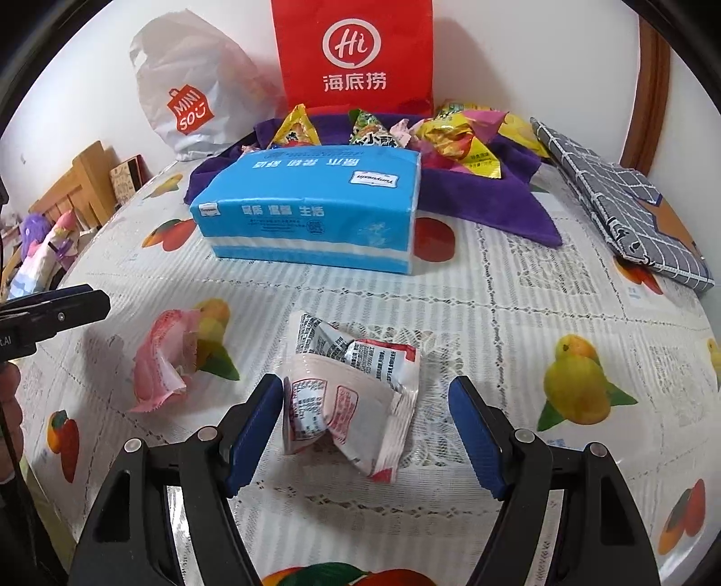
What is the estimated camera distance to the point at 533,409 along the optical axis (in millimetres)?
117

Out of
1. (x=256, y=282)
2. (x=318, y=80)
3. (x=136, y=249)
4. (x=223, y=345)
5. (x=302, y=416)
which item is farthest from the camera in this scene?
(x=318, y=80)

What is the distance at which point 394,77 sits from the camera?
0.284 metres

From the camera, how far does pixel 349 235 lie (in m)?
0.158

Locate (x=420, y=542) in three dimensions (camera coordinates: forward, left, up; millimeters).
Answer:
(84, -23, -99)

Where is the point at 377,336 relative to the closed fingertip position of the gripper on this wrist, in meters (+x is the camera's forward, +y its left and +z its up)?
(0.022, -0.005, 0.020)

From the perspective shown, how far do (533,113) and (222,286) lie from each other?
22.49 inches

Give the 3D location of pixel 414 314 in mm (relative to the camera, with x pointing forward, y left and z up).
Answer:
(160, -28, -5)

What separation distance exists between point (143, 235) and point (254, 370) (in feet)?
0.851

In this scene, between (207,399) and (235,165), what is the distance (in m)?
0.169

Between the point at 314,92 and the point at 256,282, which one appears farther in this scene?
the point at 314,92

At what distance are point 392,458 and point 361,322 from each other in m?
0.078

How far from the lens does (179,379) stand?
0.350ft

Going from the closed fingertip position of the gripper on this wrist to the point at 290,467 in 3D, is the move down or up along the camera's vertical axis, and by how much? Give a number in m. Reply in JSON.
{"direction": "down", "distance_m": 0.036}

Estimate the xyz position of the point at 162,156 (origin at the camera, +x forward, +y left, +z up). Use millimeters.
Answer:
(537, 574, 423)

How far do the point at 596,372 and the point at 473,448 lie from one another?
119 mm

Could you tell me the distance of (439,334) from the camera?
0.151 meters

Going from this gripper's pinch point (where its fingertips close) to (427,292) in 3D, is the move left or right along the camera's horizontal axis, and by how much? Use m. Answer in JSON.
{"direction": "right", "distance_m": 0.037}

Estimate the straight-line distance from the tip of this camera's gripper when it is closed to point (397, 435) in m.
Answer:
0.030

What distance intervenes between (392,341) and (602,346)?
146 mm

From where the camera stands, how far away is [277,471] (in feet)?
0.347

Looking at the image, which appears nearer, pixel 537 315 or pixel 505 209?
pixel 537 315

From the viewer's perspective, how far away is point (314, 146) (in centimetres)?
18.5

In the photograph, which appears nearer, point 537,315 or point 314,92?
point 537,315

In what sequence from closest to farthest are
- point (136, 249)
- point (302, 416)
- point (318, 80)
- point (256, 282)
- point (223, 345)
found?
point (302, 416), point (223, 345), point (256, 282), point (136, 249), point (318, 80)

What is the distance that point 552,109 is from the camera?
0.334 metres

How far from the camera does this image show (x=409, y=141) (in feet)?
0.724
